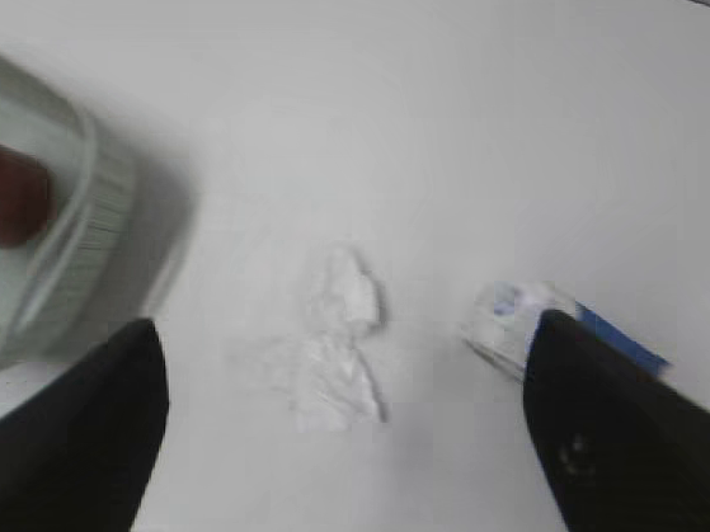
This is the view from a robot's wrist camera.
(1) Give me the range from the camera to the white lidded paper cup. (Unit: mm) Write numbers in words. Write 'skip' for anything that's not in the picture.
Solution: skip
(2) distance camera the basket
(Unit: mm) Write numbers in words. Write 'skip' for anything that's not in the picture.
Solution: Three hundred twenty-five millimetres
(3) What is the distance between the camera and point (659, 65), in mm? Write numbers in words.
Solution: Three hundred fifty-two millimetres
